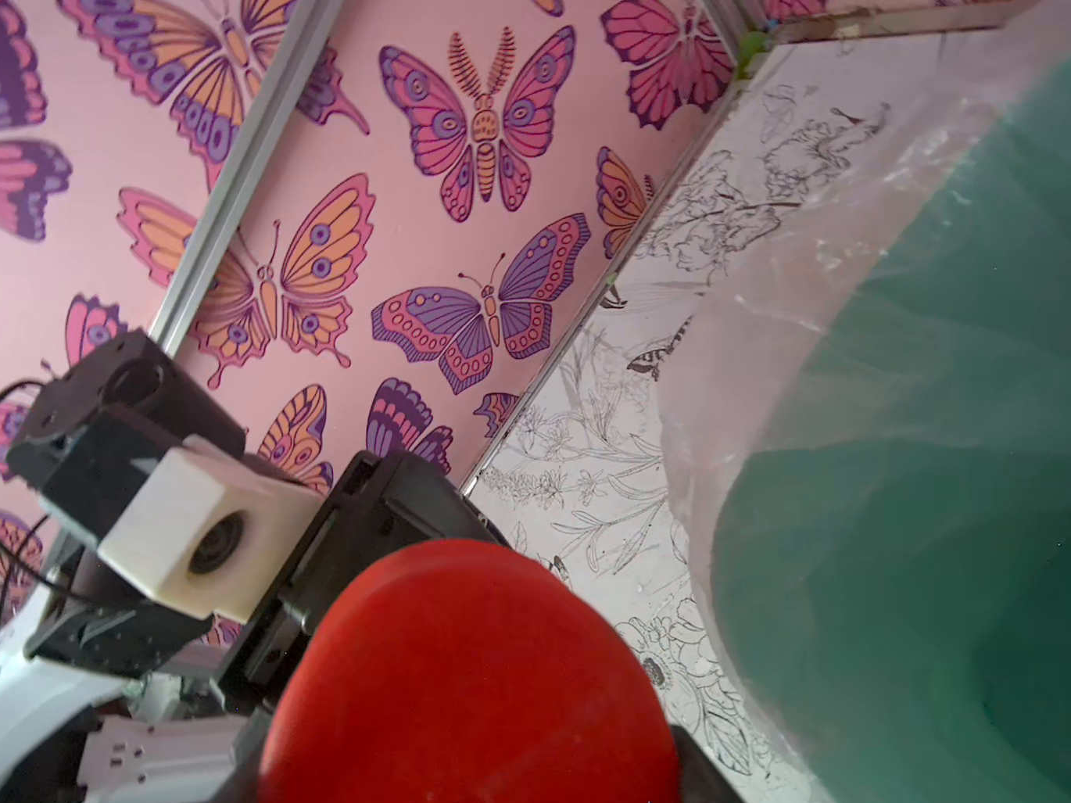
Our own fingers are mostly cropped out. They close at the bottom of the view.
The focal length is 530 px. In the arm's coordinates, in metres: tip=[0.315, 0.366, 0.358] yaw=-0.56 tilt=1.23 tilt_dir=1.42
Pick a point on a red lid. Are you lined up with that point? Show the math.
Red lid: at (471, 764)
Where the gripper would land if it went straight down: (474, 761)
Offset right in the image: about 0.016 m
Offset up in the image: about -0.003 m
Image right, in the arm's axes = (cos(yaw), sin(yaw)) = (cos(-0.56), sin(-0.56)) = (0.847, -0.531)
Image up, in the arm's axes = (-sin(yaw), cos(yaw)) = (0.531, 0.847)
Move = offset right * image right + offset up * image up = 0.016 * (0.847, -0.531) + (-0.003) * (0.531, 0.847) = (0.012, -0.011) m
Target = tip + move = (0.315, 0.366) + (0.012, -0.011) = (0.327, 0.355) m
Length of the move = sqrt(0.012^2 + (-0.011)^2) = 0.016 m
Lined up (within 0.02 m)? 0.016 < 0.02, so yes
